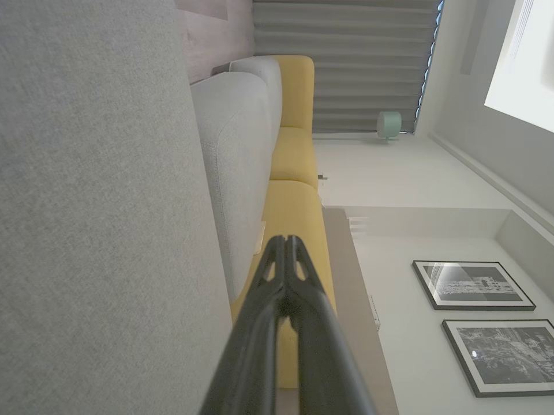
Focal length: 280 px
> How far back from the lens is the spot at pixel (12, 300)?
Its depth is about 0.4 feet.
> Between the spot at pixel (494, 150) and the spot at pixel (377, 18), how far is it?
Around 6.2 feet, point to point.
> Can you see whether the spot at pixel (377, 18) or the spot at pixel (494, 150) is farther from the camera?
It's the spot at pixel (377, 18).
> In terms of distance to the camera, which is greater: the spot at pixel (379, 192) or the spot at pixel (353, 314)?
The more distant is the spot at pixel (379, 192).
> Between the spot at pixel (392, 235) and the spot at pixel (416, 366), which is nearer the lens?
Closer: the spot at pixel (416, 366)
